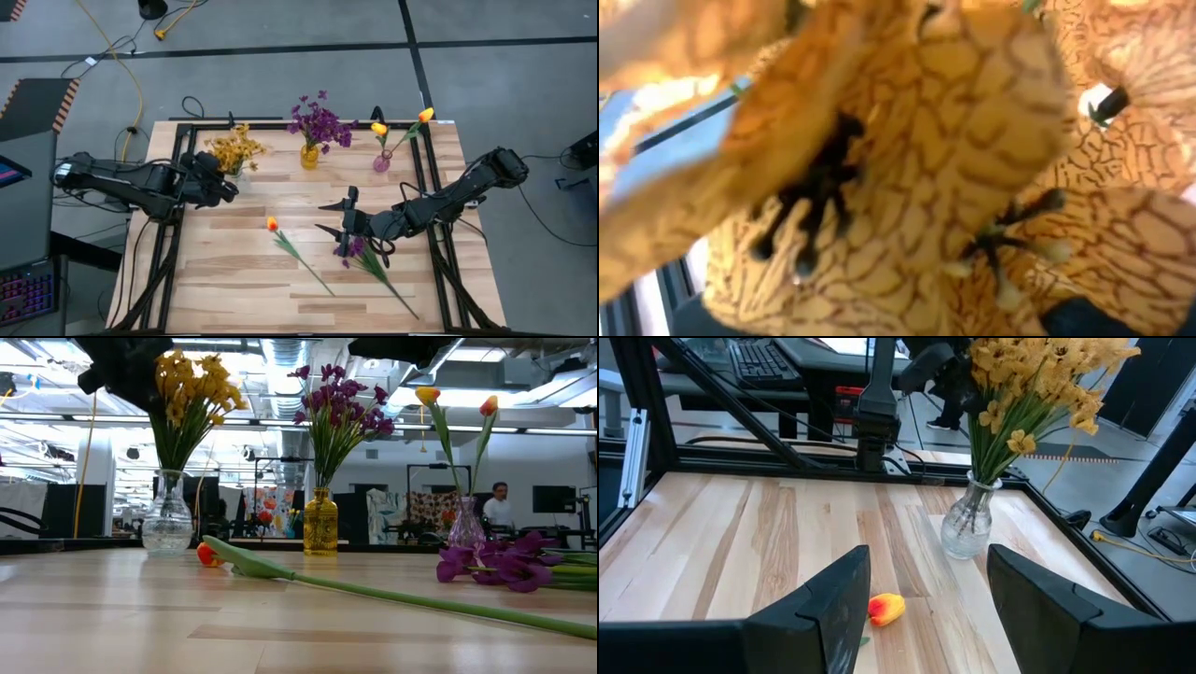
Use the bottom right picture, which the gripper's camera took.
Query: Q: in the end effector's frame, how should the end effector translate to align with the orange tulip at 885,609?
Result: Left 1.2 inches, down 7.0 inches
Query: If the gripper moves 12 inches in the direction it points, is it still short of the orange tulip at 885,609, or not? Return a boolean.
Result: False
